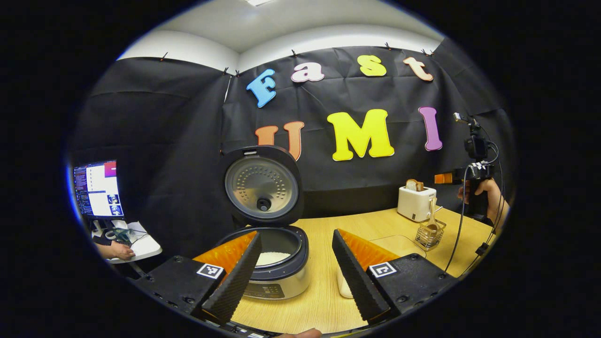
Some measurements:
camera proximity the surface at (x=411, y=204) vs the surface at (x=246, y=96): The surface at (x=411, y=204)
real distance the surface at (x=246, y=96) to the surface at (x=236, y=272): 117.0 cm
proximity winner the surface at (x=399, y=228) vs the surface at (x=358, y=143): The surface at (x=399, y=228)
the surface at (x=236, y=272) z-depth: 6.6 cm
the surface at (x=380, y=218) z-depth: 63.3 cm
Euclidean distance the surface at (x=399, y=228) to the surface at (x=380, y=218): 16.6 cm
